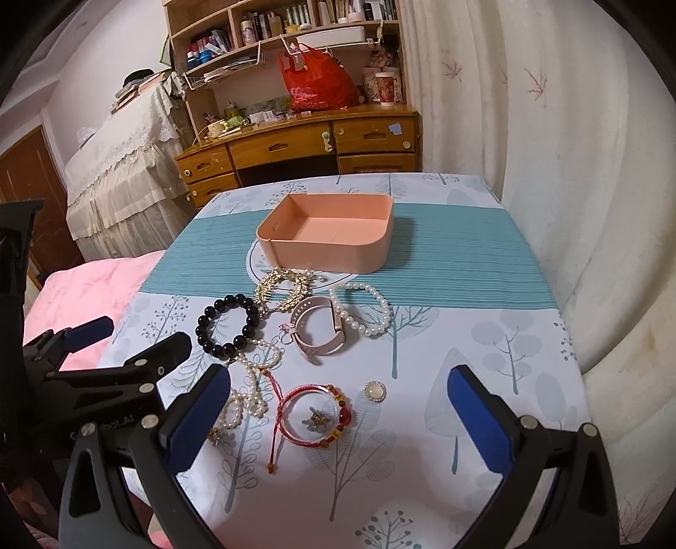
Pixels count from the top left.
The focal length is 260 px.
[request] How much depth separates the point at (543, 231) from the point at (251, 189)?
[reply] 29.7 cm
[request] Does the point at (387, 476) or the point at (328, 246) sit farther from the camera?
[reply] the point at (328, 246)
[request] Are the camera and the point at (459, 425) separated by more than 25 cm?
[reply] nope
